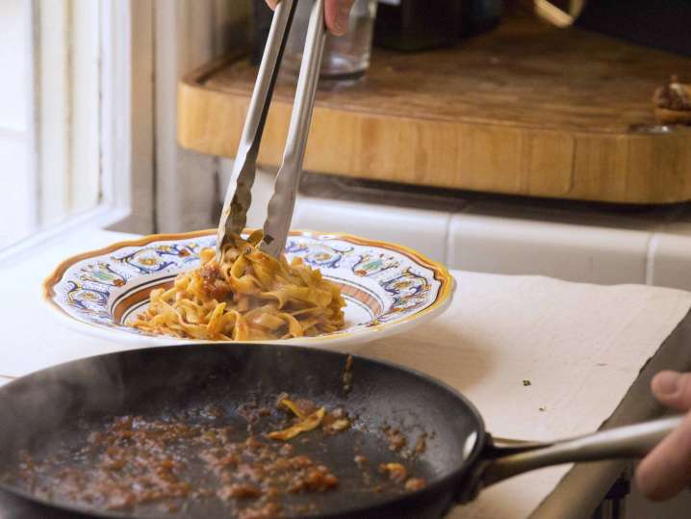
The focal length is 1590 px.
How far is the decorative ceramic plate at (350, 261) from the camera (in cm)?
117.7
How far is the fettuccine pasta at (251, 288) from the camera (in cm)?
112.0
